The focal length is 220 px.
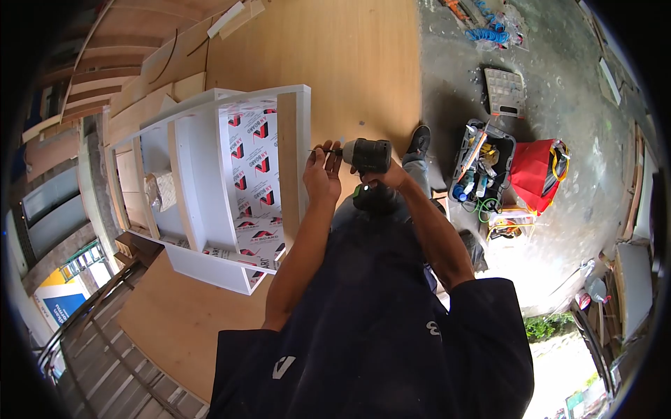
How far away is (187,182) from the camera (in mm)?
608

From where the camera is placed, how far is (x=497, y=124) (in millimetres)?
919

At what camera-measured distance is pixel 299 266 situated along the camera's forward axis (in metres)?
0.384

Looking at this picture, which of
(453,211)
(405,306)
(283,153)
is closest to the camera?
(405,306)

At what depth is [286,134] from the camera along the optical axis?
1.539 feet

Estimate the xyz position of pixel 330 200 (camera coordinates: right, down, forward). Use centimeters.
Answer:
(-1.4, -4.1, 43.1)

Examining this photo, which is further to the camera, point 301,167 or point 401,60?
point 401,60

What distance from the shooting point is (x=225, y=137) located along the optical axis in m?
1.226

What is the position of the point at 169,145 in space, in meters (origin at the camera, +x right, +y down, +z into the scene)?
(-0.574, -0.260, 0.543)

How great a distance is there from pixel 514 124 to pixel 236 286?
1709mm

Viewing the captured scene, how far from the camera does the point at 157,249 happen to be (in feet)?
5.404

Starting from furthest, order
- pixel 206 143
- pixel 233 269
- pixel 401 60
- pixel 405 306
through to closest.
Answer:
pixel 401 60 > pixel 233 269 > pixel 206 143 > pixel 405 306

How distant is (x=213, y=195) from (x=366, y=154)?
1.728ft

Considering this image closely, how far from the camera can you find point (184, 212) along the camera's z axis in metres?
0.651

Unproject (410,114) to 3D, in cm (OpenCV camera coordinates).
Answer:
(39.2, -57.6, 100.8)

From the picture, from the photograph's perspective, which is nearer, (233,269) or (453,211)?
(233,269)

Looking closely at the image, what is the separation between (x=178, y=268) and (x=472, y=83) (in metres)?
1.890

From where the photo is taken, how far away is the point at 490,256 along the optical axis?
1.219 metres

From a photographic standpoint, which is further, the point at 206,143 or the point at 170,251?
the point at 170,251

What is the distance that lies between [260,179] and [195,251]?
73.7 centimetres

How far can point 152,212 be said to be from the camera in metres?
0.697

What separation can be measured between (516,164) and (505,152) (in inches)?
6.36

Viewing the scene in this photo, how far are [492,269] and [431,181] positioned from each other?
0.766 meters
